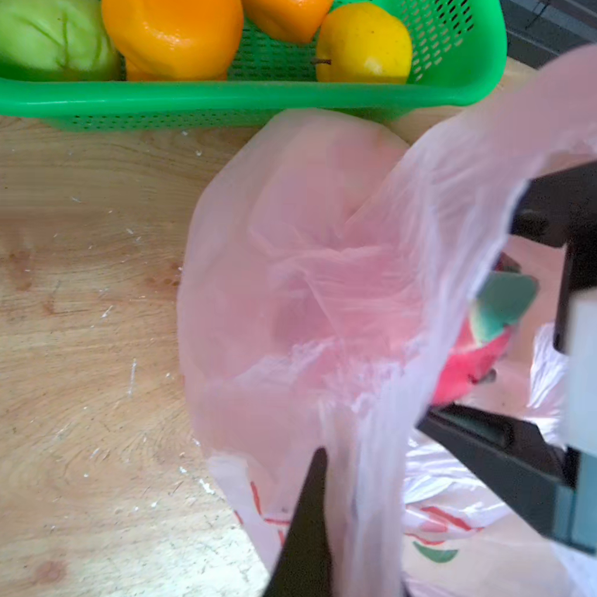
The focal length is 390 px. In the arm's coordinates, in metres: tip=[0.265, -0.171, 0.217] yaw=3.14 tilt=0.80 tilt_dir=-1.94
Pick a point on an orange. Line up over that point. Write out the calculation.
Orange: at (171, 6)
Where the gripper would land: (331, 470)
Offset right in the picture ≈ -0.055 m
Offset up in the picture ≈ 0.193 m
Picture right, in the arm's axes = (cos(yaw), sin(yaw)) = (cos(3.14), sin(3.14)) = (-1.000, 0.002)
Picture up, in the arm's axes = (-sin(yaw), cos(yaw)) = (-0.002, -1.000)
Move = offset right × picture right + offset up × picture up = -0.055 × (-1.000, 0.002) + 0.193 × (-0.002, -1.000) = (0.055, -0.193) m
New position = tip + move = (0.265, -0.171) + (0.055, -0.193) = (0.320, -0.364) m
Distance to move = √(0.055² + (-0.193)²) = 0.201 m
Lined up before moving (within 0.02 m)? 0.201 ≥ 0.02, so no
